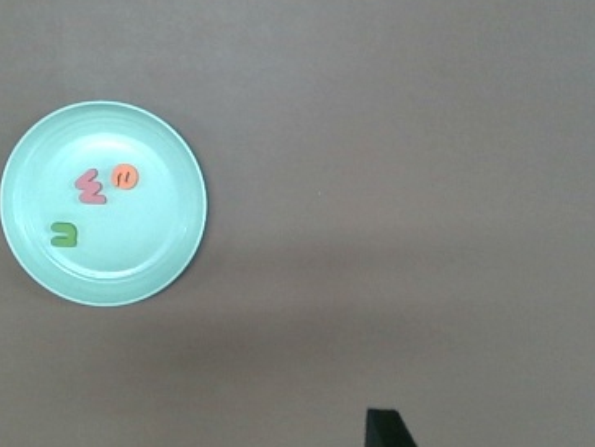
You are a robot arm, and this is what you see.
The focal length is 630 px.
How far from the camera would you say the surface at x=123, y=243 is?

approx. 616 mm

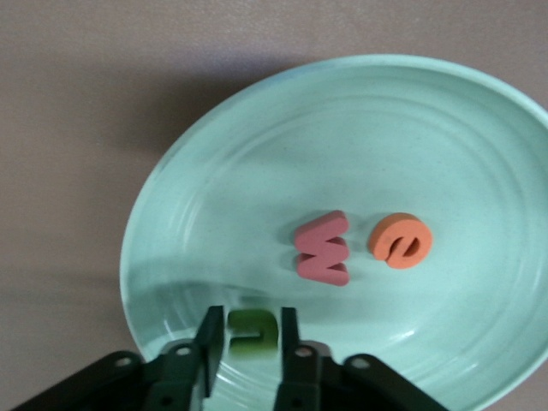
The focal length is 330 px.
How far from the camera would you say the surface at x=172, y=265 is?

approx. 149 mm

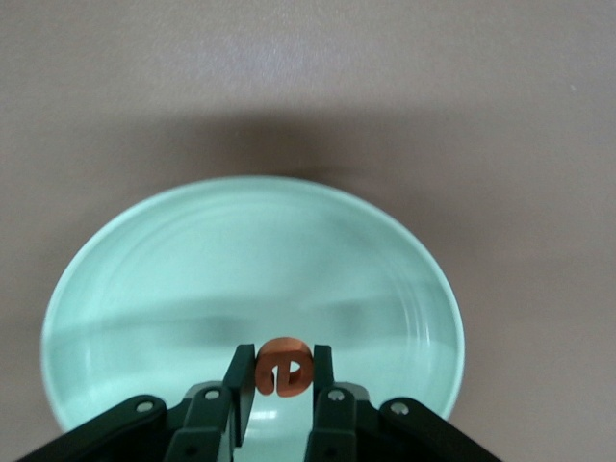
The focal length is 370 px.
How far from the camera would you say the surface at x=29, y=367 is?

approx. 199 mm

